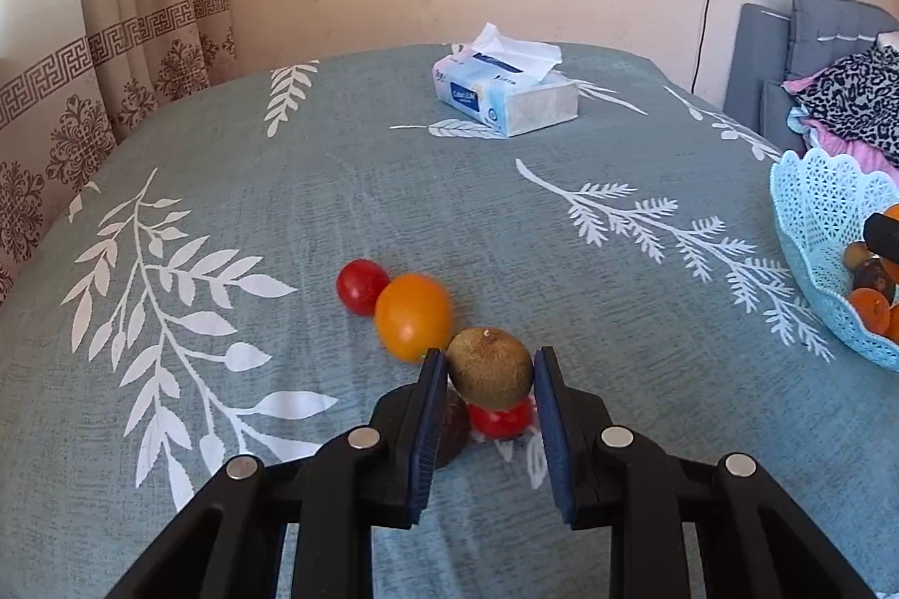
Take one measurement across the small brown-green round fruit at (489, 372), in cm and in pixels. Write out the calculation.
Real size ≈ 2.5 cm
Opposite edges: (489, 328), (489, 410)
Size in pixels = 410 − 328 = 82 px
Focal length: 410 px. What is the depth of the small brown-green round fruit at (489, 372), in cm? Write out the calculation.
Distance from the camera = focal length × real size ÷ size in pixels = 410 × 2.5 ÷ 82 = 12.5 cm
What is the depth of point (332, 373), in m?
0.18
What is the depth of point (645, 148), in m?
0.35
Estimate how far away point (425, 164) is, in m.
0.31
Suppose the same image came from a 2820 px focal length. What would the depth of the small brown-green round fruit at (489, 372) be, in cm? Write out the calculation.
Distance from the camera = focal length × real size ÷ size in pixels = 2820 × 2.5 ÷ 82 = 86.0 cm
